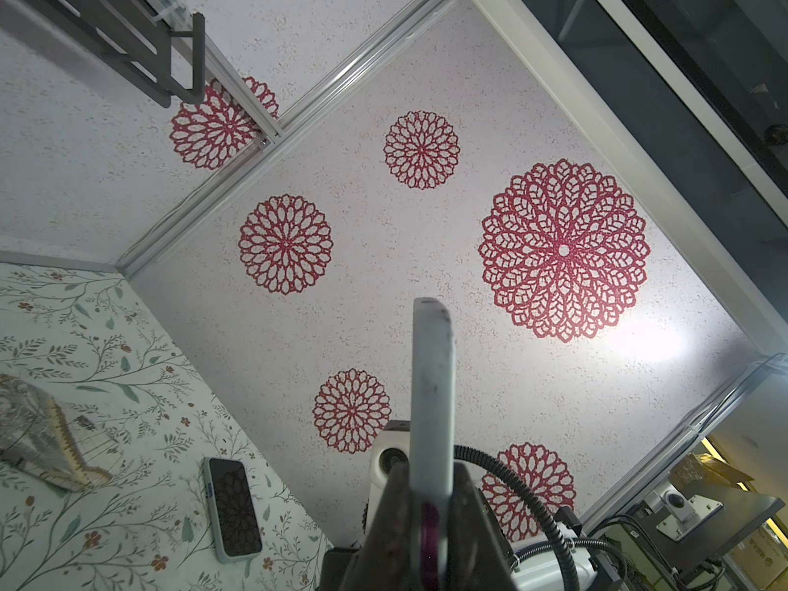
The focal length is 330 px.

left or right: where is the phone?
Left
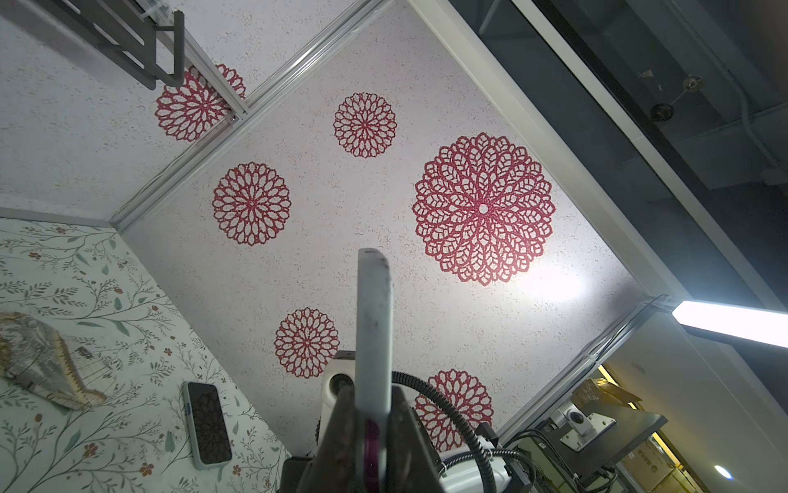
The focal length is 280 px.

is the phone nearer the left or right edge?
Left
